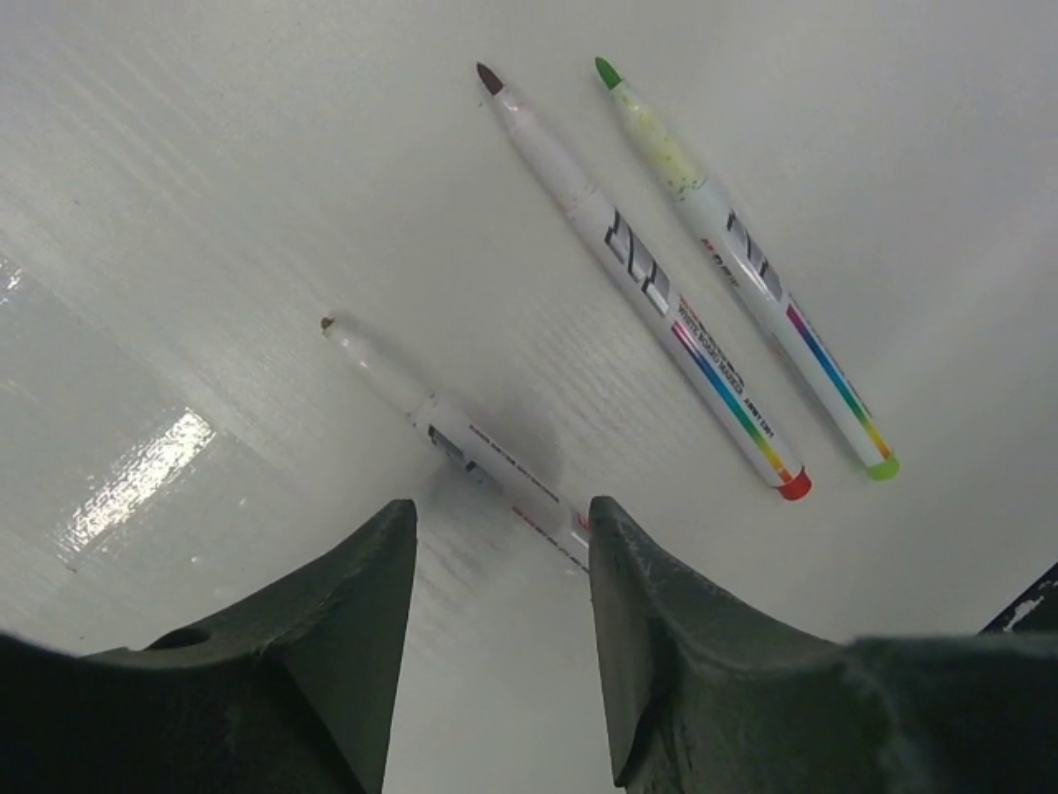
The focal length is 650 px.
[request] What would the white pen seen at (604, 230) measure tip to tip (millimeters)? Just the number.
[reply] 136
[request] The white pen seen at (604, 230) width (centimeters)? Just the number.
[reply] 1.0
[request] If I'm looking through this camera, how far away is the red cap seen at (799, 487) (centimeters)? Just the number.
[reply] 17.6
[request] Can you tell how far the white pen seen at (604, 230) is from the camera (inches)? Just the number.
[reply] 5.8
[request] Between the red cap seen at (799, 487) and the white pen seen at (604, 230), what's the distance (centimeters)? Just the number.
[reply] 8.9
